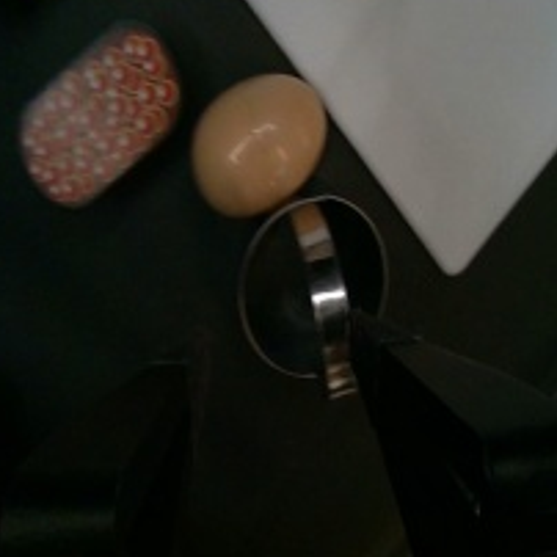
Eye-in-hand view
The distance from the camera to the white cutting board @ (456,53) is 20 cm.
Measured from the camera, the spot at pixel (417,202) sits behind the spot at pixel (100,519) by 14 cm.
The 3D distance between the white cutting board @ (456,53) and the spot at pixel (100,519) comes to 20 cm.
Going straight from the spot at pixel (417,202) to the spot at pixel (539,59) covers 7 cm.
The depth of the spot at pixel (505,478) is 7 cm.
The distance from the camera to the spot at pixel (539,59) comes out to 20 cm.
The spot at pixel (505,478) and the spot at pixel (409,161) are 15 cm apart.
